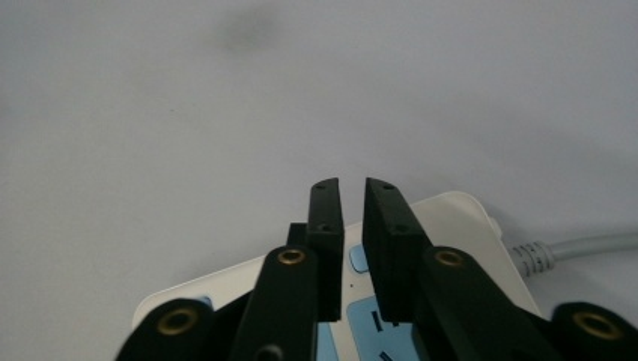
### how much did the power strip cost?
i can't tell its price from the photo.

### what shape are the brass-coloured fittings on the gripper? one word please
round

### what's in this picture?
a black two-fingered gripper is over a white power strip with light blue parts and a pale cable, on a plain light surface.

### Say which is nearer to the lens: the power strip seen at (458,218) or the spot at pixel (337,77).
The power strip seen at (458,218).

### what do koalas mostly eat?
eucalyptus leaves

